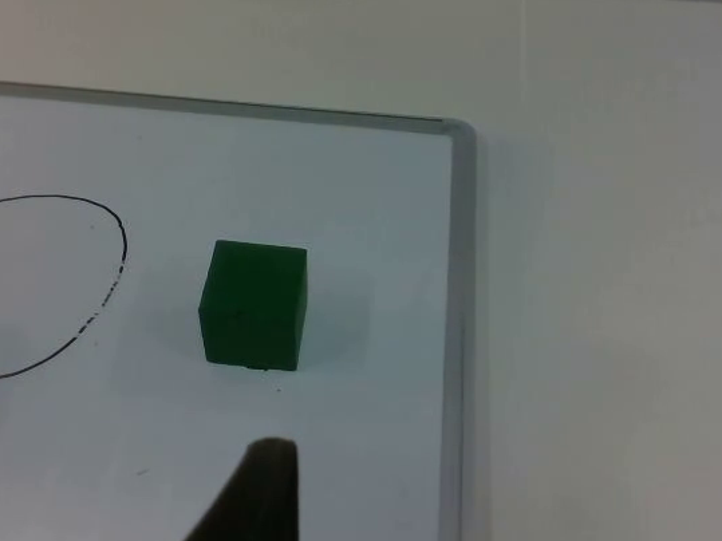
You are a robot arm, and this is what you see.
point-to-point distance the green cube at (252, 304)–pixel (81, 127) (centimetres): 24
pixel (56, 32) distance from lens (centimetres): 65
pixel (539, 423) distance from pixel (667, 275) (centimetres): 14
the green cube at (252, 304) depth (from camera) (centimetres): 41
